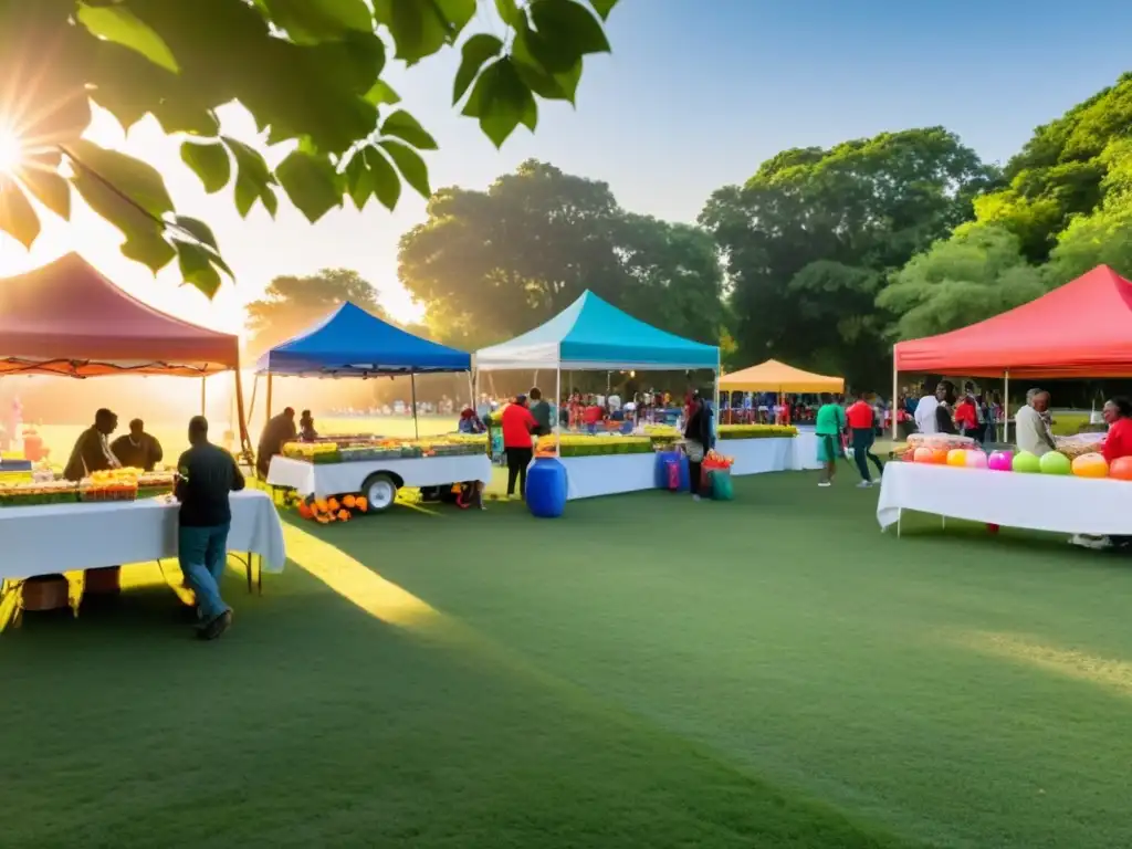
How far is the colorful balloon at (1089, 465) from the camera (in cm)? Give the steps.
Endpoints: (1071, 465), (1108, 465)
True size ≈ 34.9 cm
Size in pixels = 1108 − 1071 = 37 px
Focal length ≈ 850 px
Distance from the camera = focal length × true size / size in pixels = 850 × 34.9 / 37 = 801.8 cm
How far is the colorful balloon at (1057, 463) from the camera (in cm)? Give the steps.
Endpoints: (1039, 462), (1071, 462)
True size ≈ 30.5 cm
Size in pixels = 1071 − 1039 = 32 px
Distance from the camera = focal length × true size / size in pixels = 850 × 30.5 / 32 = 810.2 cm
